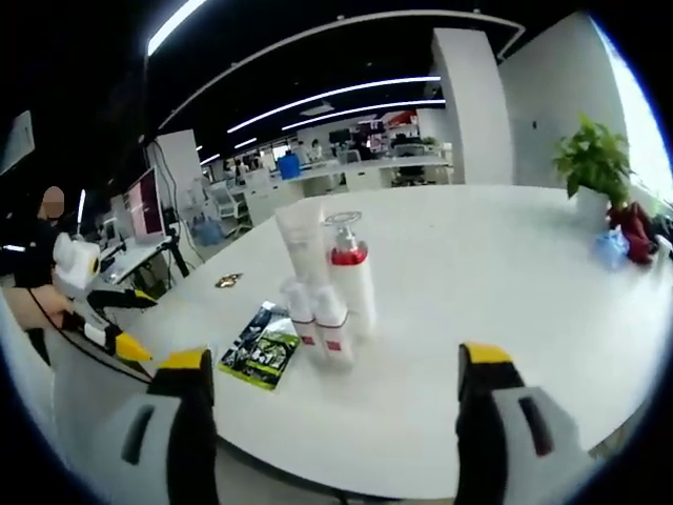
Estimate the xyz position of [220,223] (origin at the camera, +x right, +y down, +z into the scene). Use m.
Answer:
(-1.928, -0.466, 3.347)

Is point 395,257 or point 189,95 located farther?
point 189,95

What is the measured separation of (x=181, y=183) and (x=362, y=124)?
13.451 feet

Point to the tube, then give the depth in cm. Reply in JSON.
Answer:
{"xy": [304, 244], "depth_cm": 24.5}

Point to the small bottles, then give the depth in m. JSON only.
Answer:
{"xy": [320, 320], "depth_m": 0.208}

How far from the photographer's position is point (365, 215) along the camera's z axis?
77.4cm

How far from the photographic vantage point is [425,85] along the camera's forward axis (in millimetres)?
3934

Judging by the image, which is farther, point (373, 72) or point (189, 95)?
point (373, 72)

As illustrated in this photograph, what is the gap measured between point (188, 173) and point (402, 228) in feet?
15.403

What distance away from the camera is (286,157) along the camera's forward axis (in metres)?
2.802

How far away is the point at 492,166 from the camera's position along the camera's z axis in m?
2.017

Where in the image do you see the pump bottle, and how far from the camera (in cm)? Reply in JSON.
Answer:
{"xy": [350, 271], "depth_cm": 23.6}

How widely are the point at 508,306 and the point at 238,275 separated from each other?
1.935 ft

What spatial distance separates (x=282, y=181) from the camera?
9.267 feet

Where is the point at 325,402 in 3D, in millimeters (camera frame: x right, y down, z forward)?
(-10, 168, 203)

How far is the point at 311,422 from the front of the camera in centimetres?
18.1

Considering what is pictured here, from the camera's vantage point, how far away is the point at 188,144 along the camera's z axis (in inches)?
140.76

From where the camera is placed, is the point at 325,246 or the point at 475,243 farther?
the point at 475,243

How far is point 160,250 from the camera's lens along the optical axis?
52.7cm

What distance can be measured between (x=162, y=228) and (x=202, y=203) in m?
3.597
